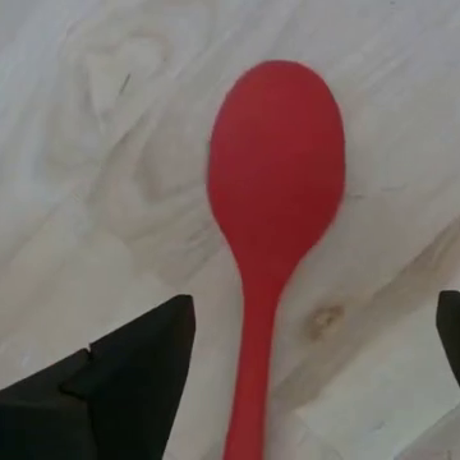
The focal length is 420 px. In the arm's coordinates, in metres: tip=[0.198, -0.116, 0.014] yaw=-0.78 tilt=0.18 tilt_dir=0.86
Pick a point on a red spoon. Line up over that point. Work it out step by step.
Red spoon: pixel (277, 138)
Spot straight below the gripper: (307, 283)
Error right in the image ≈ -0.009 m
Error up in the image ≈ 0.045 m
Image right, in the arm's axes = (cos(yaw), sin(yaw)) = (cos(-0.78), sin(-0.78)) = (0.711, -0.703)
Image up, in the arm's axes = (-sin(yaw), cos(yaw)) = (0.703, 0.711)
Move = error right × image right + error up × image up = -0.009 × (0.711, -0.703) + 0.045 × (0.703, 0.711) = (0.025, 0.038) m
Goal = tip + move = (0.198, -0.116) + (0.025, 0.038) = (0.223, -0.078) m
Length of the move = √(0.025² + 0.038²) = 0.045 m
Lined up before moving (within 0.02 m)? 0.045 ≥ 0.02, so no
